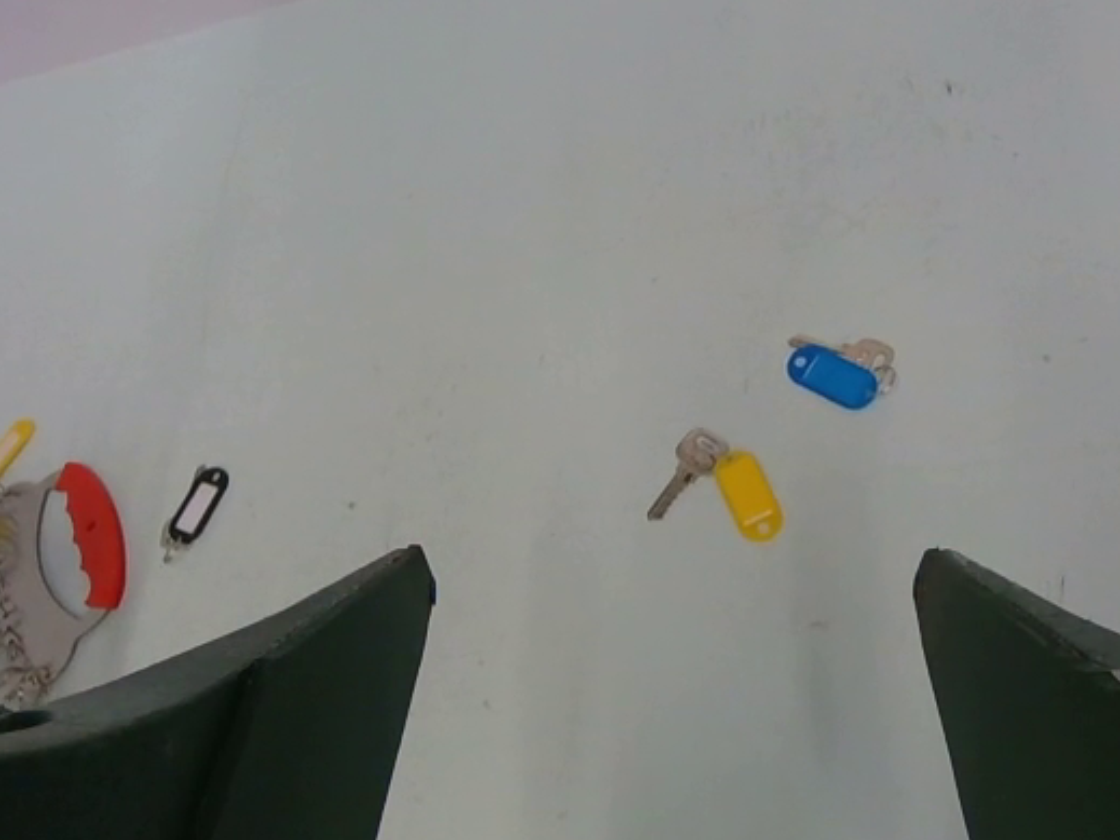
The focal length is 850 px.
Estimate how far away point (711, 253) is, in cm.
47.4
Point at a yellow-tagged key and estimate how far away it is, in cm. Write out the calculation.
Pixel: (743, 484)
Edges: (729, 455), (769, 539)
Size in the image = √((769 - 729)² + (539 - 455)²) = 93 px
Real size ≈ 4.6 cm
Depth = focal length · real size / size in the image = 850 · 4.6 / 93 = 42.0 cm
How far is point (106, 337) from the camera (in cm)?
57.2
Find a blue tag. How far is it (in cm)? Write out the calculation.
Pixel: (825, 372)
Edges: (790, 355), (873, 397)
Size in the image = √((873 - 790)² + (397 - 355)²) = 93 px
Real size ≈ 4.8 cm
Depth = focal length · real size / size in the image = 850 · 4.8 / 93 = 43.9 cm
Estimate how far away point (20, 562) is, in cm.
51.2
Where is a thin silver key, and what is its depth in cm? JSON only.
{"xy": [700, 448], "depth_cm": 42.8}
